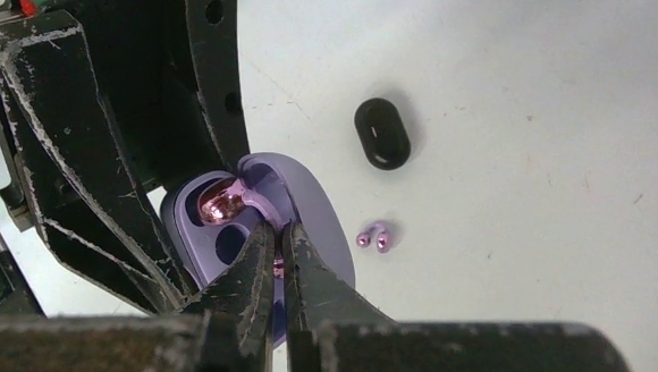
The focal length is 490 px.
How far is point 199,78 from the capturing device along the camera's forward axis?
0.16m

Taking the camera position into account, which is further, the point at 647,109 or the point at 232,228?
the point at 647,109

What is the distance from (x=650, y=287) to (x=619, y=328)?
40 millimetres

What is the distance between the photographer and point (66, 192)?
0.16 metres

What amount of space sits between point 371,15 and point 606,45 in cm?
21.1

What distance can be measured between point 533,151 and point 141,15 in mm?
371

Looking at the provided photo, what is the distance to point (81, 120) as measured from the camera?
131 millimetres

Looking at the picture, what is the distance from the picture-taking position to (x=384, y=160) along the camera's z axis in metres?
0.42

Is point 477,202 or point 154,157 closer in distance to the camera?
point 154,157

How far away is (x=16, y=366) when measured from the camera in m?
0.03

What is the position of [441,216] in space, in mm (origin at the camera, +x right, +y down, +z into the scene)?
(95, 25, 427)

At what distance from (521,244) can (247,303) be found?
14.71 inches

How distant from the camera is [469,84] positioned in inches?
17.91

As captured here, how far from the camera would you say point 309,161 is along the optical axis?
1.475ft

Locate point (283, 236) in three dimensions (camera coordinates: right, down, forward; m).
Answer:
(-0.013, 0.014, 0.134)

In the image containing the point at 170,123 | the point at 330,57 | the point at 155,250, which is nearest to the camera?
the point at 155,250

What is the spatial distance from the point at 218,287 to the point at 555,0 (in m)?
0.48

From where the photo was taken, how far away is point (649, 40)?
1.481 feet

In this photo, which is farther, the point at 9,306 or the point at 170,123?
the point at 9,306

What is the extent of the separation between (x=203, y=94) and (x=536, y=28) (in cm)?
39.8

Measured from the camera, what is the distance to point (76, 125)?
0.13m

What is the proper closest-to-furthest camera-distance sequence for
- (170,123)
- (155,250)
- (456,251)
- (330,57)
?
(155,250) < (170,123) < (456,251) < (330,57)

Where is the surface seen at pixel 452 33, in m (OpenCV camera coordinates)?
(0.115, -0.144, 0.469)
